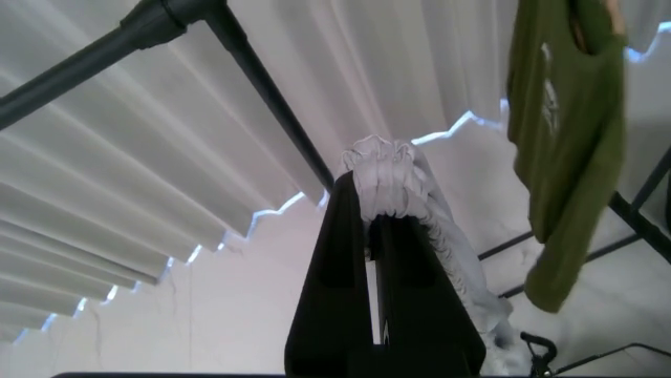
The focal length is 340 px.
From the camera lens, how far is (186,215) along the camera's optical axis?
1.416m

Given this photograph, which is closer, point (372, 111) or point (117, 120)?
point (117, 120)

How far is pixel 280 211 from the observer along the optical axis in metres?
1.590

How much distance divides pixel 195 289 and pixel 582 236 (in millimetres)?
1499

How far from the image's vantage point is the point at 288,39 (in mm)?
993

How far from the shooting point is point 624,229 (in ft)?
3.408

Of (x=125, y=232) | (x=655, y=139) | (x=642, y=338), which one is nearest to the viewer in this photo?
(x=642, y=338)

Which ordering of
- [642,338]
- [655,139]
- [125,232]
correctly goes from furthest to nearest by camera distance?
[125,232] > [655,139] > [642,338]

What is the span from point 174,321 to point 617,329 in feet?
5.246

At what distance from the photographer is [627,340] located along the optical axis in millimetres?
910

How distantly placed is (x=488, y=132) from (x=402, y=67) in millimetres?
504

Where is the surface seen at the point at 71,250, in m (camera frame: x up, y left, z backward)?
(-0.235, 1.045, -1.338)

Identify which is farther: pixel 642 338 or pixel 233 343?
pixel 233 343

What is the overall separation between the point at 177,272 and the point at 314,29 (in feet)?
4.192

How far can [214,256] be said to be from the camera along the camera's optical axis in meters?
1.596

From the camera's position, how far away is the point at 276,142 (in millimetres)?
1264

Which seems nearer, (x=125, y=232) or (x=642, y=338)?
(x=642, y=338)

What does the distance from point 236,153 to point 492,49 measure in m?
0.968

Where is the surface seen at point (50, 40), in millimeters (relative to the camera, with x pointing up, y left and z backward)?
(363, 677, -800)

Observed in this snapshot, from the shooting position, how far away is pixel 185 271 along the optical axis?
1.615 m

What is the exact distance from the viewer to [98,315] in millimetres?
1671

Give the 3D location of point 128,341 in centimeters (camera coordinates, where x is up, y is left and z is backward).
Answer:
(-68.0, 92.6, -151.8)

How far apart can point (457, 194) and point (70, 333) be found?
6.416 ft
